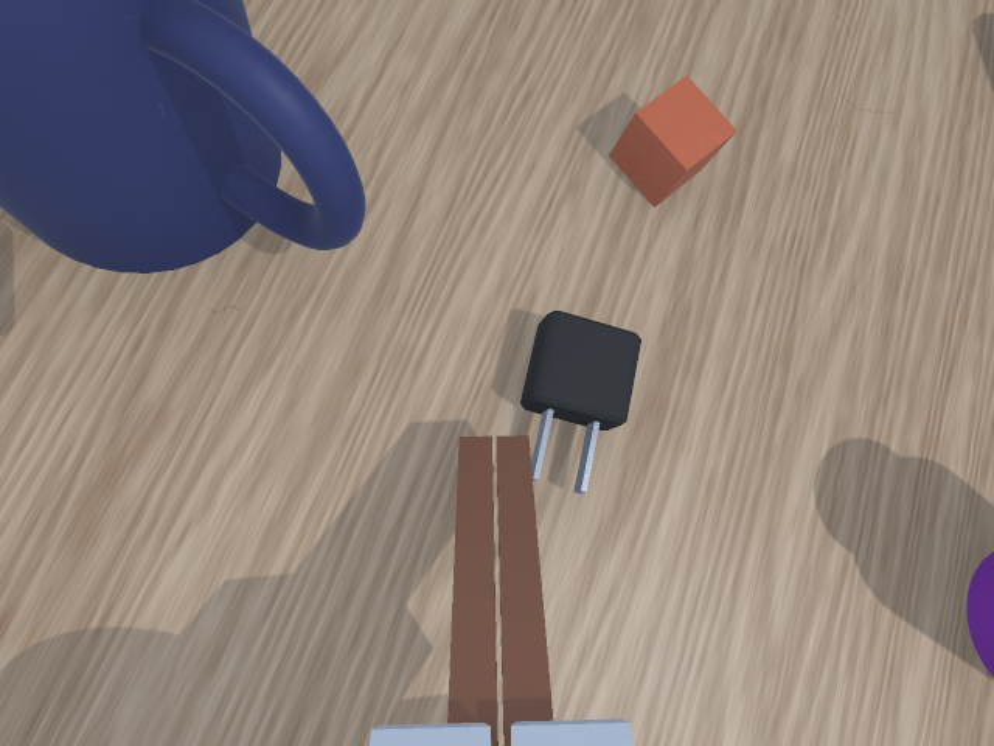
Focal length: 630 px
**Question:** I'm aiming for the spot at x=834, y=384: left or right from here?
**Answer:** Right

**Question:** How far should I advance the hand so its fingertips are level with the cube near x=671, y=140?
**Answer:** 0.069m

**Question:** In the approach direction, what's the distance between the fingertips and the spot at x=152, y=94?
**Answer:** 0.009m

**Question:** How far sideways must you move the gripper to be aligned with the plug near x=580, y=381?
**Answer:** 0.022m to the right

**Question:** Looking at the image, is the mug near x=160, y=134 situated on the gripper's left or right?
**Answer:** Left

**Question:** Along the approach vector, what's the offset from the TCP to the plug near x=580, y=381?
**Answer:** 0.016m

